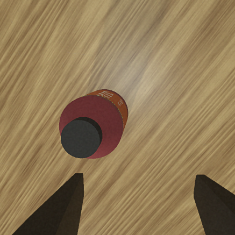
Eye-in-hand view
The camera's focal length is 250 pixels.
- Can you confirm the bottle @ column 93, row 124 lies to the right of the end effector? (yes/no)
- no
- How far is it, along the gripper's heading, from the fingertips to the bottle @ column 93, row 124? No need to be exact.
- I'd say 8 cm.
